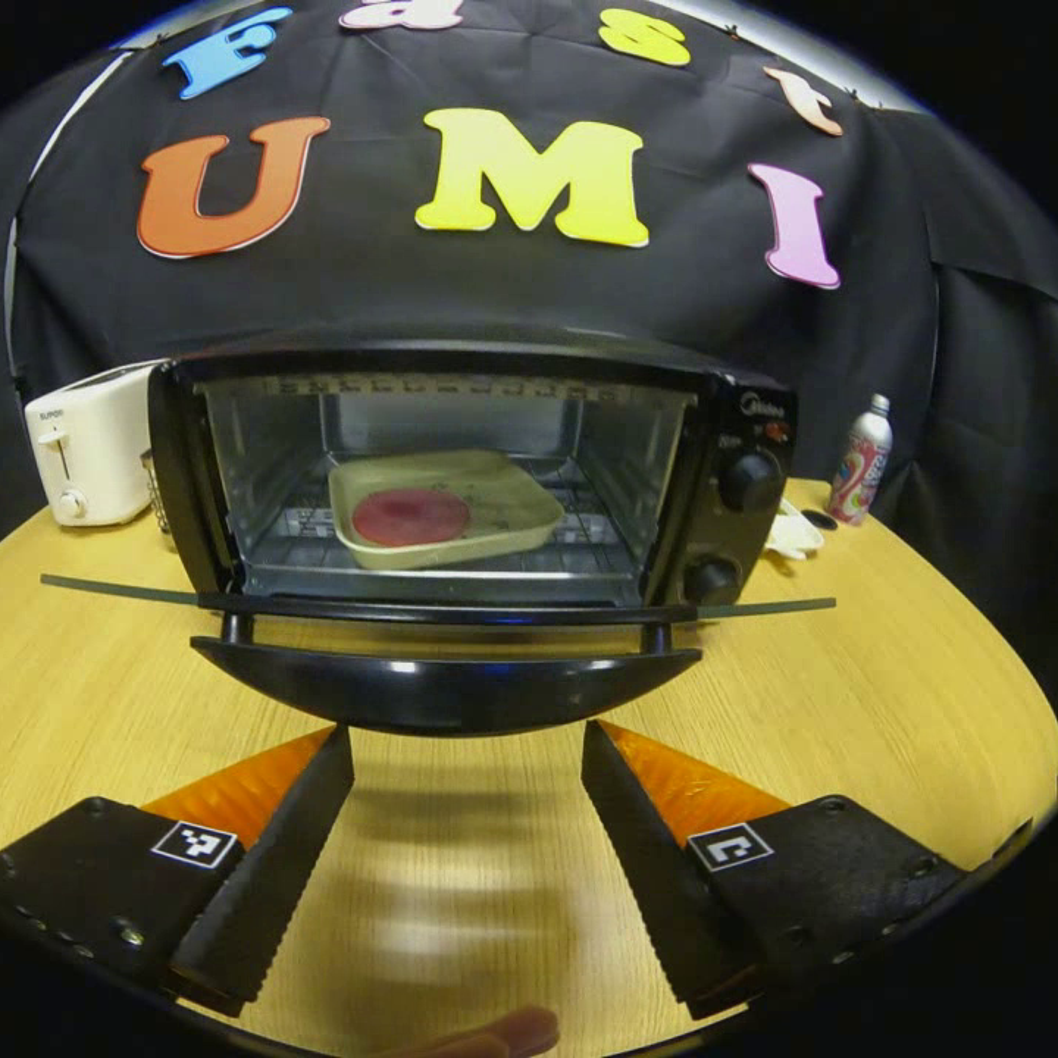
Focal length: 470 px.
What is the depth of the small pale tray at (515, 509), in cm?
29.4
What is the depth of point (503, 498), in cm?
29.7
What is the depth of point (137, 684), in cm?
21.3
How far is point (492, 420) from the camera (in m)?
0.426
